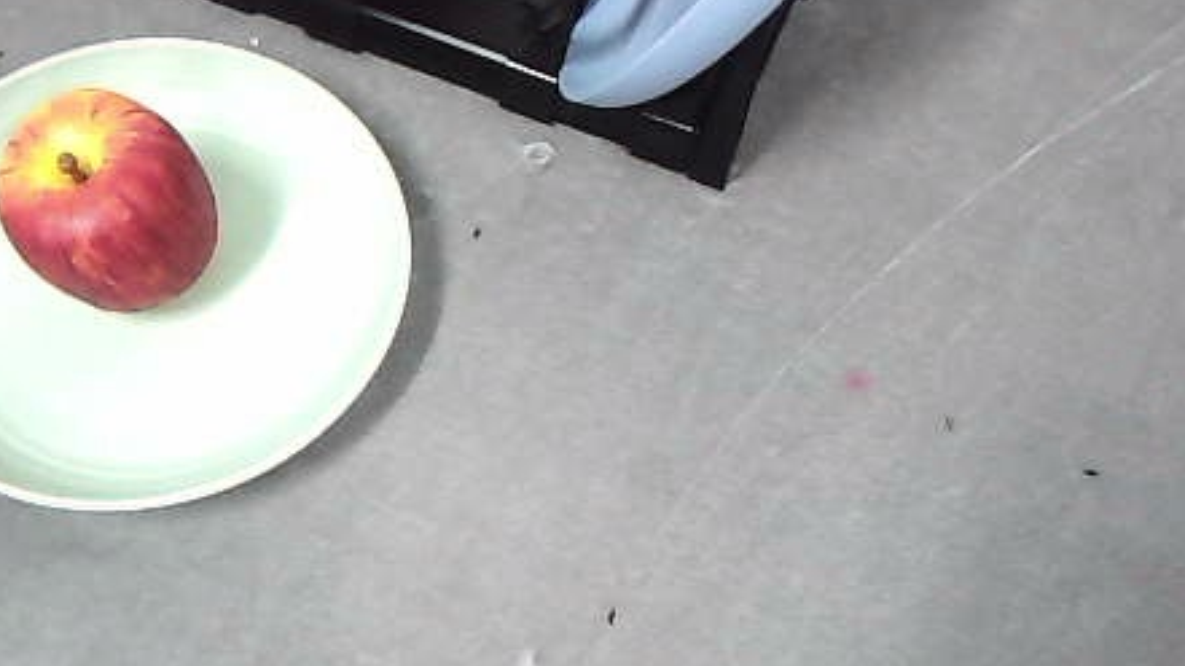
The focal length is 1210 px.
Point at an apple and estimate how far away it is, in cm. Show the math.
Pixel: (103, 194)
Opposite edges: (36, 272), (176, 132)
Size in the image = √((176 − 36)² + (272 − 132)²) = 198 px
Real size ≈ 6.8 cm
Depth = focal length × real size / size in the image = 1210 × 6.8 / 198 = 41.6 cm
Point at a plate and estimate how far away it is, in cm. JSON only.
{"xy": [178, 390], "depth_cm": 44.8}
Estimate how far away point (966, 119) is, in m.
0.502
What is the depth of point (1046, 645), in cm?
42.6
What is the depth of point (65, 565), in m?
0.430
